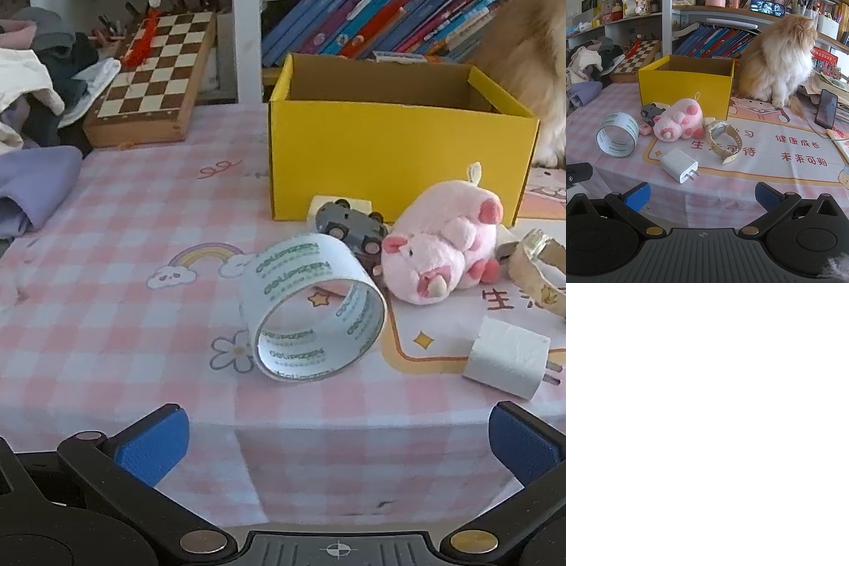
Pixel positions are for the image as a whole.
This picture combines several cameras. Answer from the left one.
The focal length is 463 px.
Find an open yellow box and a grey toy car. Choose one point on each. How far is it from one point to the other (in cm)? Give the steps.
Open yellow box: at (402, 153), depth: about 38.6 cm
Grey toy car: at (349, 228), depth: about 34.8 cm
Difference in the image plane: about 8.6 cm
Depth difference = 38.6 - 34.8 = 3.8 cm
Total distance = sqrt(difference in the image plane^2 + depth difference^2) = sqrt(8.6^2 + 3.8^2) = 9.4 cm
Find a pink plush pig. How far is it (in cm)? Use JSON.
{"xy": [442, 243], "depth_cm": 32.2}
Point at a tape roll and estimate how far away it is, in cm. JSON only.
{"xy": [312, 308], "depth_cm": 34.3}
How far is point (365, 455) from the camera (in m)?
0.286
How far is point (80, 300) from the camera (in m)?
0.333
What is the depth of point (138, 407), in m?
0.264
